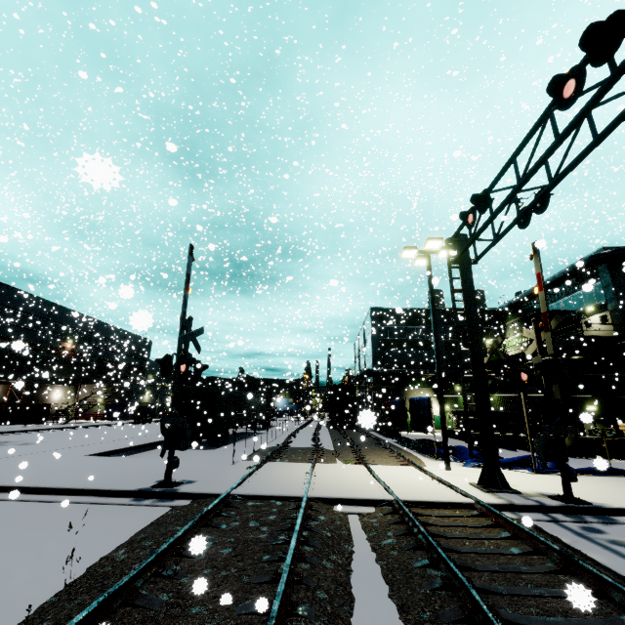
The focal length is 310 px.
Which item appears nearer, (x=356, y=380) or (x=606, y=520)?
(x=606, y=520)

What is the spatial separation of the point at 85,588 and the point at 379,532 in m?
5.20

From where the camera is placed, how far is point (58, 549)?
566 centimetres

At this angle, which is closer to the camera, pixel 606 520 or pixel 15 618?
pixel 15 618

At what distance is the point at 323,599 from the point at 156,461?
11359mm

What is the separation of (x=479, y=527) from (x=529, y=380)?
197 inches

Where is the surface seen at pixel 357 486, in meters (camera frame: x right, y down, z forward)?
(1.40, 5.36, 9.60)

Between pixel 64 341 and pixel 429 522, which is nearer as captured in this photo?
pixel 429 522

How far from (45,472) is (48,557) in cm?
706

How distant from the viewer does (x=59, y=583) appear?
459 centimetres

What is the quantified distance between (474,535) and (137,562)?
6299mm

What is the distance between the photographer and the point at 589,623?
381 centimetres

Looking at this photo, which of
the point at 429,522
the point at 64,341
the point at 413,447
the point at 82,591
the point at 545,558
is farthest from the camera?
the point at 64,341

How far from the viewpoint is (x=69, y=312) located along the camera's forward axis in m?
44.5

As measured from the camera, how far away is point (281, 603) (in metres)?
3.90

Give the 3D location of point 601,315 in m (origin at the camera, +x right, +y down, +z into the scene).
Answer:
(22.98, 0.27, 24.89)

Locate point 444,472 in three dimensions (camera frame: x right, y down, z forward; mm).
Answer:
(5177, 6247, 12227)

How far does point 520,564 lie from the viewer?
5.30 meters

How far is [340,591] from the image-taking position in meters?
4.50

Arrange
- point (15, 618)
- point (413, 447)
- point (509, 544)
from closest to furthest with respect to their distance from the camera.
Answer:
1. point (15, 618)
2. point (509, 544)
3. point (413, 447)

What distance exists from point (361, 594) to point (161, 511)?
565 centimetres

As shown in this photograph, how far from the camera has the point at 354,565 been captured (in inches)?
208

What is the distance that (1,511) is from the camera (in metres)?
7.55
